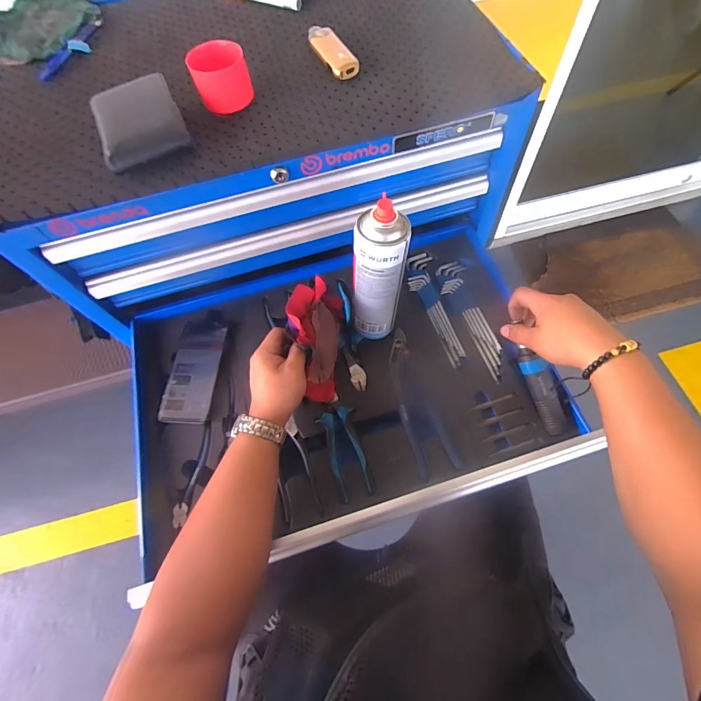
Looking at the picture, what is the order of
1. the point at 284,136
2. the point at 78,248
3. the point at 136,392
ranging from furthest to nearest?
the point at 136,392 > the point at 78,248 > the point at 284,136

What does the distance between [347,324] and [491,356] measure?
22.7 cm

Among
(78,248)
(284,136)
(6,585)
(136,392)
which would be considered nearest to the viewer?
(284,136)

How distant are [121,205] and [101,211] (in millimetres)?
21

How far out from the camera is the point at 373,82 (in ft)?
1.548

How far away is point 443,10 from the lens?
1.731 ft

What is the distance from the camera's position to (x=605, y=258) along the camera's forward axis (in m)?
1.438

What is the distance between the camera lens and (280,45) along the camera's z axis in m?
0.519

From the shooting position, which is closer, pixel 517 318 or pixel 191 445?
pixel 517 318

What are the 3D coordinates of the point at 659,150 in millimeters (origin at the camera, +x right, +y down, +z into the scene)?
(1507, -969, 1782)

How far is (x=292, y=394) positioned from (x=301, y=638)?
24.6cm

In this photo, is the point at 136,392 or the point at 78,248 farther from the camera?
the point at 136,392

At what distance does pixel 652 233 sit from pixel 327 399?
5.373ft

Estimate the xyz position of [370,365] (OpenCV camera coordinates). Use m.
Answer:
(0.032, 0.023, 0.569)

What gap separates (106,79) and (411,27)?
41.8 centimetres

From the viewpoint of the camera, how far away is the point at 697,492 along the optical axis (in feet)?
1.011

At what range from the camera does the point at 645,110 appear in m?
1.732

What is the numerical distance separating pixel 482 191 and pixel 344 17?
32.1 cm

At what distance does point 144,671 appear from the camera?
32.7 cm

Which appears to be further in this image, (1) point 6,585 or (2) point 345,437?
(1) point 6,585

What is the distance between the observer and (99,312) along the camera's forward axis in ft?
1.845

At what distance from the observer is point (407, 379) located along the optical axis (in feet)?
1.813

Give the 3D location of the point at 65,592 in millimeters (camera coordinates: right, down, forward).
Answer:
(-900, 765, 1224)
